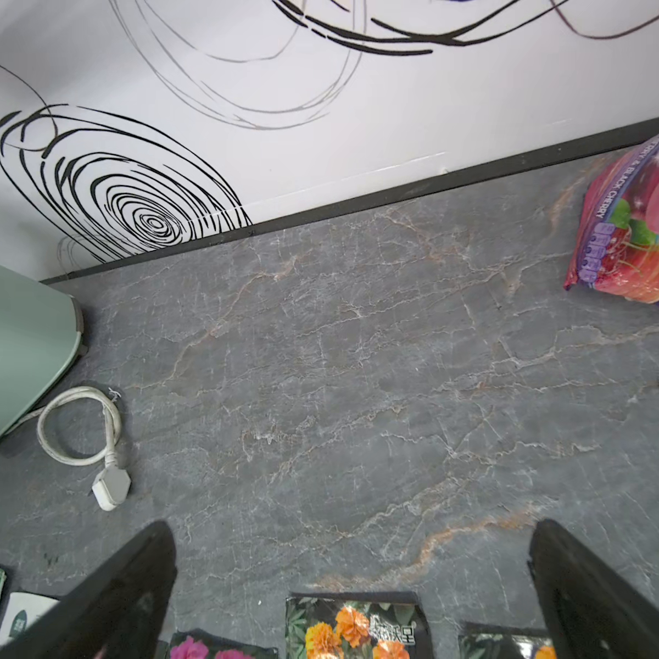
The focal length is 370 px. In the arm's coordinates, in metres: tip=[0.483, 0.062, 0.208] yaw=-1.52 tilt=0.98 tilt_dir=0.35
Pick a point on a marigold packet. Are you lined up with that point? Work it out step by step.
Marigold packet: at (351, 627)
Going straight down, the gripper lands at: (466, 528)
Gap right in the image ~ -0.085 m
Gap up in the image ~ -0.060 m
Image right, in the arm's axes = (cos(yaw), sin(yaw)) = (cos(-1.52), sin(-1.52)) = (0.051, -0.999)
Image up, in the arm's axes = (-sin(yaw), cos(yaw)) = (0.999, 0.051)
Move = gap right * image right + gap up * image up = -0.085 * (0.051, -0.999) + (-0.060) * (0.999, 0.051) = (-0.064, 0.082) m
New position = tip + move = (0.483, 0.062) + (-0.064, 0.082) = (0.419, 0.144) m
Distance to move = sqrt((-0.064)**2 + 0.082**2) = 0.104 m
Lined up (within 0.02 m)? 0.104 >= 0.02, so no
